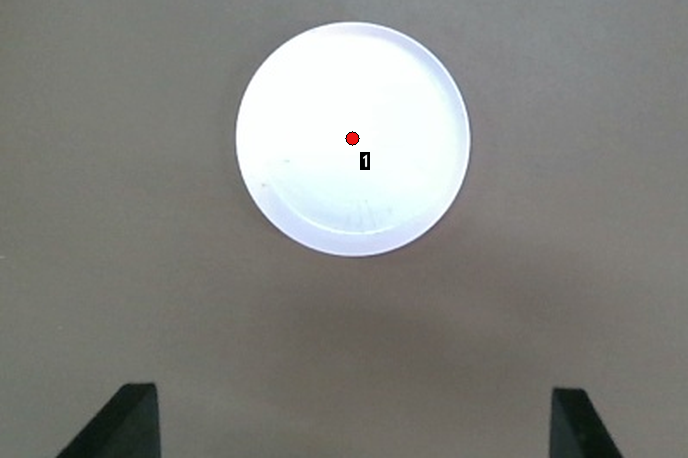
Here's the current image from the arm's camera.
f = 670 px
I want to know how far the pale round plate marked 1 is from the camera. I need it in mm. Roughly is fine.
approx. 543mm

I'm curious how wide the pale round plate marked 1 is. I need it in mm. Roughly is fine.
approx. 188mm

